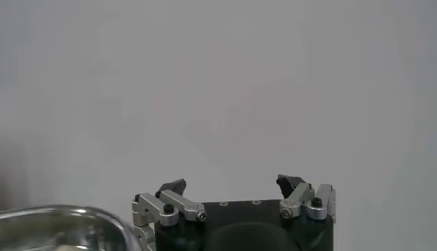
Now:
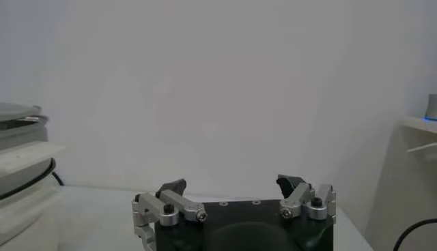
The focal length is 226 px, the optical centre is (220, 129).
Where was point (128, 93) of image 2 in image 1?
[217, 183]
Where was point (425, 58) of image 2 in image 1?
out of view
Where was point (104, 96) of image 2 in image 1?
[191, 180]
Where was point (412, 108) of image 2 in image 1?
out of view
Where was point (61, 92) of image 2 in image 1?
[152, 166]
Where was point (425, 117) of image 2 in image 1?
out of view
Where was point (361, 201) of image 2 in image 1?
out of view
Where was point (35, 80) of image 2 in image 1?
[133, 150]
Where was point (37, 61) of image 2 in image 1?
[137, 133]
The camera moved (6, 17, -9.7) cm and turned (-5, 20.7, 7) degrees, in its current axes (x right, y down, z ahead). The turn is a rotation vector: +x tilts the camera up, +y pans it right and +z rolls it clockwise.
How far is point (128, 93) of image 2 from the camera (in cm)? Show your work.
In image 1: (217, 183)
Lens distortion: small
Corrected for the turn = (217, 183) rotated by (5, -20.7, -7) degrees = (138, 170)
Parallax in y = 170 - 93 = 77 px
Pixels from centre = 170 - 129 = 41 px
Depth = (focal length × move down - pixels from centre × move ahead) / parallax = (226 × 17 - 41 × (-9.7)) / 77 = (3842 - (-397.7)) / 77 = 4239.7 / 77 = 55.1 cm
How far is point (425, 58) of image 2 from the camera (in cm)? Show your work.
In image 1: out of view, so can't triangulate
Estimated depth ≈ 45.3 cm
